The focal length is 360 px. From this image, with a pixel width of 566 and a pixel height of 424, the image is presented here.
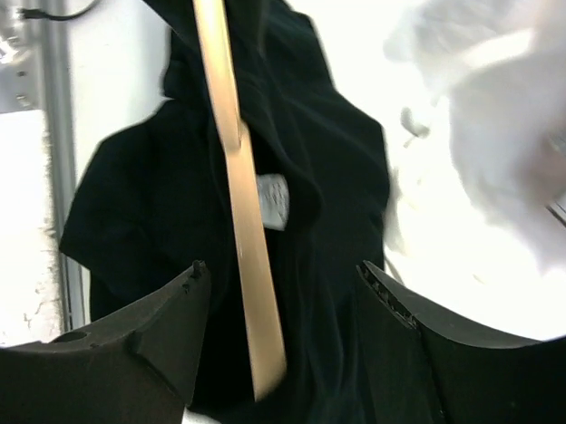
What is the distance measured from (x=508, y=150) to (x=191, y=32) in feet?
1.091

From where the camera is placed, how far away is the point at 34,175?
0.344m

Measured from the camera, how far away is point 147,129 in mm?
317

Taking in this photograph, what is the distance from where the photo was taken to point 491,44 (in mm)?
308

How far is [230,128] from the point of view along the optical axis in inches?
5.67

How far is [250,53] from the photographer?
6.71 inches

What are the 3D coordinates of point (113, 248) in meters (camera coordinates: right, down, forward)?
(-0.146, 0.032, 0.307)

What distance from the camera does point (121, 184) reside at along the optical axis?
12.27 inches

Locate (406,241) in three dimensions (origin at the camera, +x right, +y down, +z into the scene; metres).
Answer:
(0.121, 0.029, 0.348)

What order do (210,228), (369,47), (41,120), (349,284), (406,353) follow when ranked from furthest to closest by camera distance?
(369,47)
(41,120)
(210,228)
(349,284)
(406,353)

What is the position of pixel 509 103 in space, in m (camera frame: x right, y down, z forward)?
(0.212, -0.102, 0.330)

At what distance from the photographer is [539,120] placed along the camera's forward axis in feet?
1.056

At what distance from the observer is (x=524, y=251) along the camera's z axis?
34.2cm

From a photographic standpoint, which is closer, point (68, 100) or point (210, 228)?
point (210, 228)

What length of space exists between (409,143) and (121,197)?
0.956ft

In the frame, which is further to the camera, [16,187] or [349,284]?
[16,187]

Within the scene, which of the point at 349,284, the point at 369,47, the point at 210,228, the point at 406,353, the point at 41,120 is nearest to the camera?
the point at 406,353

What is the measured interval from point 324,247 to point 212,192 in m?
0.110

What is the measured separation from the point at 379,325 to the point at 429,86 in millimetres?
380

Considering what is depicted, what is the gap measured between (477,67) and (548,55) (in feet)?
0.231

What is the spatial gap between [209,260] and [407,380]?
0.242m

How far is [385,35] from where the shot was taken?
16.56 inches
